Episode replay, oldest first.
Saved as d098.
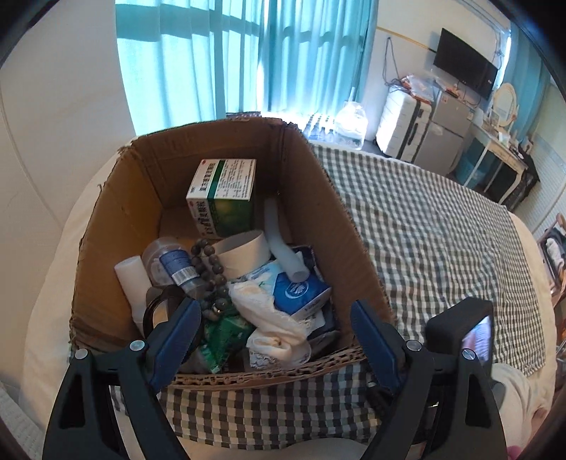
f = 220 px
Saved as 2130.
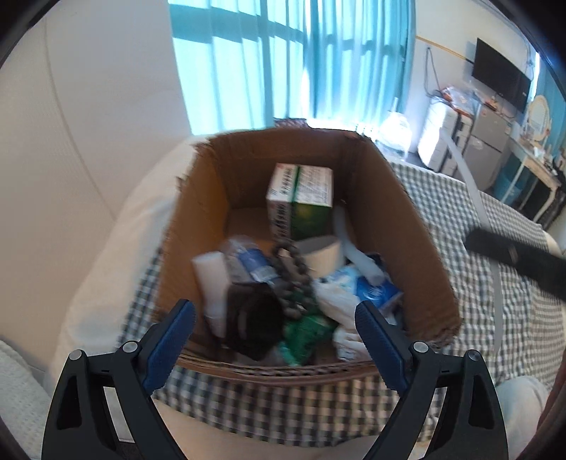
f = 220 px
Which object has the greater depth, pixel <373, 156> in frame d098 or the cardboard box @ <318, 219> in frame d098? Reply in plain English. Pixel <373, 156> in frame d098, it's more distant.
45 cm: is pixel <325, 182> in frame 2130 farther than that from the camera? No
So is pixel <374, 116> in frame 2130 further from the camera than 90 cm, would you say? Yes
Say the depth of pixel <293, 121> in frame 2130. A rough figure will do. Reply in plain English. That's 147 cm.
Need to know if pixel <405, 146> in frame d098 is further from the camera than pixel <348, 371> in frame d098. Yes
